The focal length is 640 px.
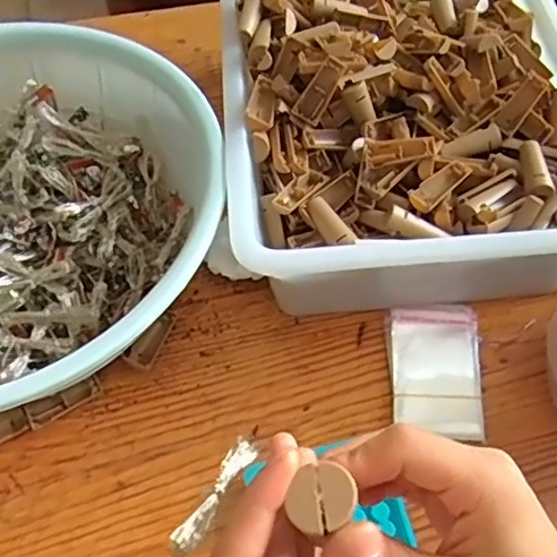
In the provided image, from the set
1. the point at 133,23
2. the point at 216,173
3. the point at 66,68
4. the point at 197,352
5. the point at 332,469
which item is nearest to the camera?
the point at 332,469

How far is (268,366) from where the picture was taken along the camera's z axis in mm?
489

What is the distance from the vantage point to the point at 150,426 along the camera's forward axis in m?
0.470

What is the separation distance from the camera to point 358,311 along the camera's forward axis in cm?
50.7

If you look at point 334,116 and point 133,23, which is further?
point 133,23

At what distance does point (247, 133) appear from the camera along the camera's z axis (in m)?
0.462

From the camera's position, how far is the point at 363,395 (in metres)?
0.474

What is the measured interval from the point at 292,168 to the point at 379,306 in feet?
0.422

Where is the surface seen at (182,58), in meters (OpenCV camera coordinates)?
(-0.099, -0.232, 0.675)

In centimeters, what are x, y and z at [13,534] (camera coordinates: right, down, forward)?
(-16.7, 16.2, 43.7)

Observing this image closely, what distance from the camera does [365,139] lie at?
466mm

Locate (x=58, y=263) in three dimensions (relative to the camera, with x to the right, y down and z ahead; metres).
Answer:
(-0.155, -0.012, 0.475)

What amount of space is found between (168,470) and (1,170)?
26.4cm

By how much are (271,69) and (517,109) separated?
19.6 cm

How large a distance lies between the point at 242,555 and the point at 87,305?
11.50 inches

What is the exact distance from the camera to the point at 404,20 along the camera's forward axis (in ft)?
1.834

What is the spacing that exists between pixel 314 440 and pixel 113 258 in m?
0.196

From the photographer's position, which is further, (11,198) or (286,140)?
(11,198)

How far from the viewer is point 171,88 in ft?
1.641

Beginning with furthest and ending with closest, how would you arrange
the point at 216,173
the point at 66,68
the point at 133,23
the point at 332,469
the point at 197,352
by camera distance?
the point at 133,23, the point at 66,68, the point at 197,352, the point at 216,173, the point at 332,469

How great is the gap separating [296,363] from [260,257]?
0.114 meters

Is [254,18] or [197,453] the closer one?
[197,453]

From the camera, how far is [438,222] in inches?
17.58
